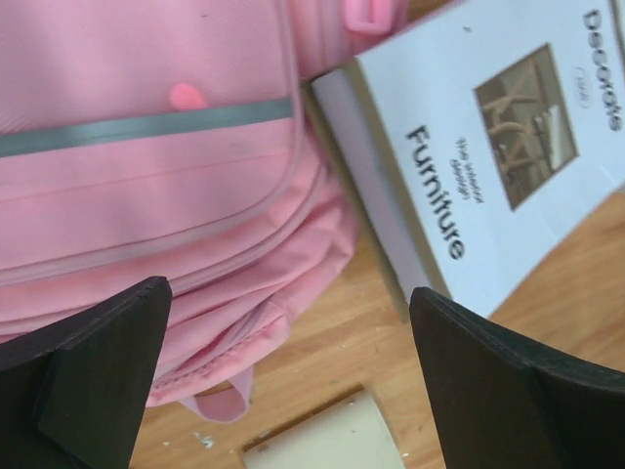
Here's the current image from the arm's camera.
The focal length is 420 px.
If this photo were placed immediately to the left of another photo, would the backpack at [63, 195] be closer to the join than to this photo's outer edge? no
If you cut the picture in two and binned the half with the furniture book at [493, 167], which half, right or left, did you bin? right
